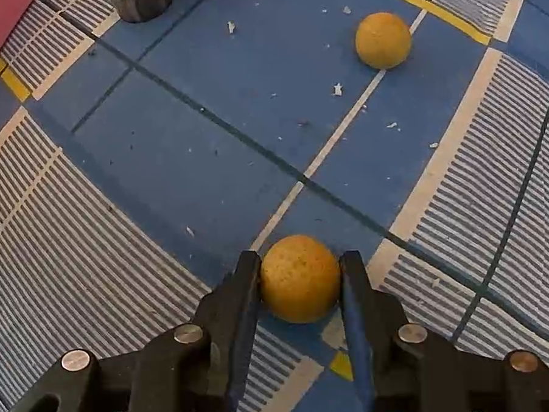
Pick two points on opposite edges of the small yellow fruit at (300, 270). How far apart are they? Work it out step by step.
Physical size ≈ 2.8 cm
Opposite edges: (300, 234), (300, 324)
Size in pixels = 324 - 234 = 90 px
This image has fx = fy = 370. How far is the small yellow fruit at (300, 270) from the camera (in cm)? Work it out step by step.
Distance from the camera = focal length * physical size / size in pixels = 370 * 2.8 / 90 = 11.5 cm
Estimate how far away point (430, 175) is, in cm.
13.7
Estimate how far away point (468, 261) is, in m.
0.124
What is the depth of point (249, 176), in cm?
13.8
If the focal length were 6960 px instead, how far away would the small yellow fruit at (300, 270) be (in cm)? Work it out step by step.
Distance from the camera = focal length * physical size / size in pixels = 6960 * 2.8 / 90 = 216.5 cm
